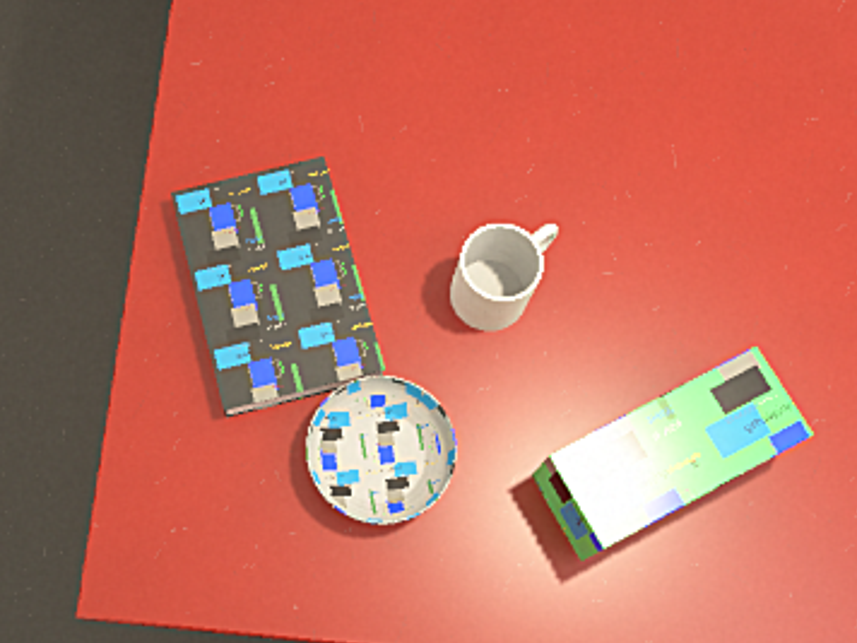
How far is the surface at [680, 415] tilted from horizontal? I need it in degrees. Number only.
0

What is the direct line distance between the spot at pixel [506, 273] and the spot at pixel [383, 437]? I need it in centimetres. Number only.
19.4

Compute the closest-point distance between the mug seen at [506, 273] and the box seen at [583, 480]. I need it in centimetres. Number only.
12.9

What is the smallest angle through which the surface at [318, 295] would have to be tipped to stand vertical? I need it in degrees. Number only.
90

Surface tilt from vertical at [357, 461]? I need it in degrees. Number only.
90

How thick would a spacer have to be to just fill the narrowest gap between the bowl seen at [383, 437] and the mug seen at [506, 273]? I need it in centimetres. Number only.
8.5

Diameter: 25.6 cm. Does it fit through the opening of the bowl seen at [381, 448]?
no

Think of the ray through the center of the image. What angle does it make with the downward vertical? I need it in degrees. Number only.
19

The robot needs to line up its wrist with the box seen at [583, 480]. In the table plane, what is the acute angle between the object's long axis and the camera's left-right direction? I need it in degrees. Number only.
29

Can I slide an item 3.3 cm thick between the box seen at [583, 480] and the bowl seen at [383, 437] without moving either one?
yes

